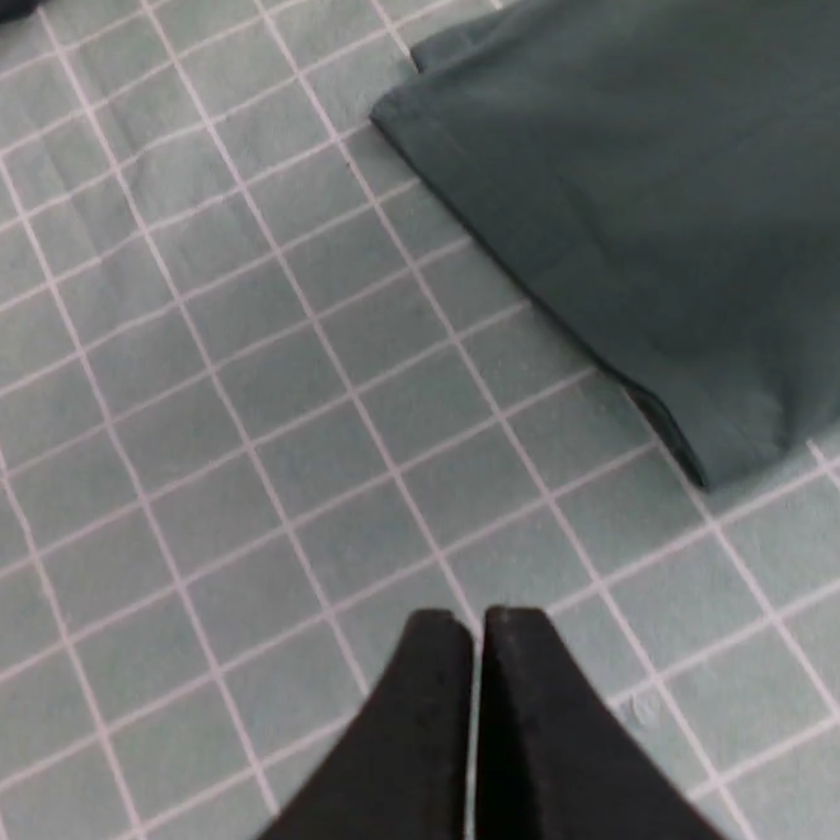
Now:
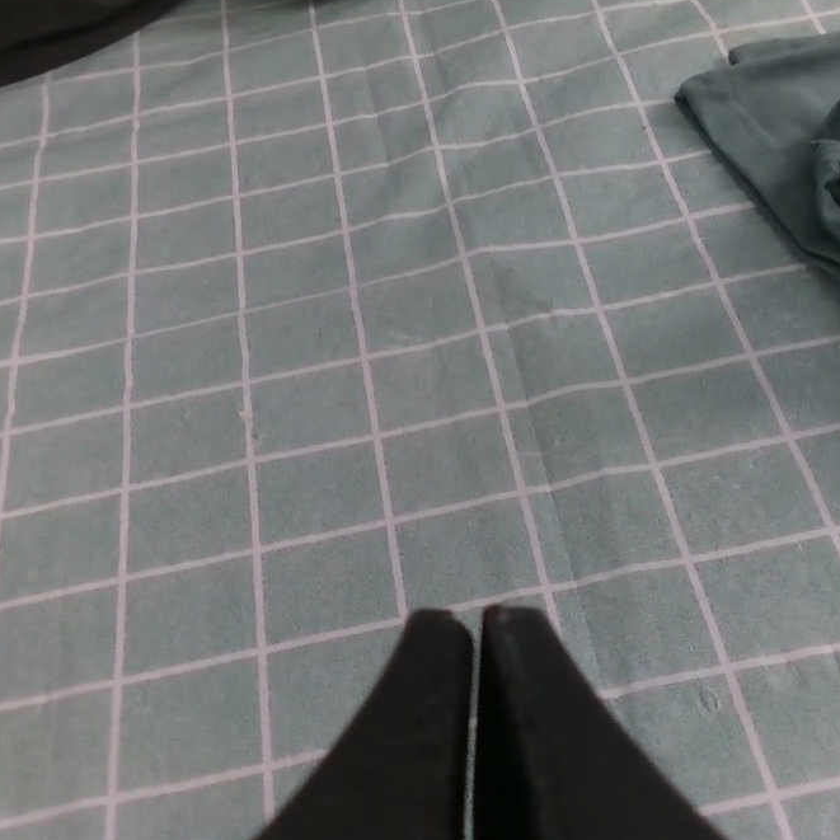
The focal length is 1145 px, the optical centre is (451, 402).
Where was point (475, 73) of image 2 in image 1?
[158, 123]
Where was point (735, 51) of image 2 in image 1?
[416, 50]
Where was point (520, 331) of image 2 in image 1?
[285, 438]
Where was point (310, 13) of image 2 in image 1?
out of view
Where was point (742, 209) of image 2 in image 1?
[461, 246]
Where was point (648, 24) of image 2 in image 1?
[320, 20]
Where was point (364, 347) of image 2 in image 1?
[140, 488]
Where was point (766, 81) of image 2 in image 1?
[455, 88]
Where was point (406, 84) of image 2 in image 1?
[89, 148]
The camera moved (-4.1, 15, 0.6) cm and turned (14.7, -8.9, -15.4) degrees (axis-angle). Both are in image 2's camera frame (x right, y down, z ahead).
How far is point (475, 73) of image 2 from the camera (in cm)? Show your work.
Match in image 1: (158, 123)
Lens distortion: small
Without the rotation = (158, 123) rotated by (-14.7, 8.9, 15.4) degrees = (388, 382)
Shift in y = 382 − 73 = 309 px
Pixels from centre = 382 − 402 = -20 px
Depth = (focal length × move down − pixels from centre × move ahead) / shift = (1145 × 15 − (-20) × 0.6) / 309 = (17175 − (-12)) / 309 = 17187 / 309 = 55.6 cm
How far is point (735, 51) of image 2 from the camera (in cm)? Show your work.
Match in image 1: (416, 50)
Lens distortion: small
Without the rotation = (416, 50) rotated by (-14.7, 8.9, 15.4) degrees = (645, 376)
Shift in y = 376 − 51 = 325 px
Pixels from centre = 376 − 402 = -26 px
Depth = (focal length × move down − pixels from centre × move ahead) / shift = (1145 × 15 − (-26) × 0.6) / 325 = (17175 − (-15.6)) / 325 = 17190.6 / 325 = 52.9 cm
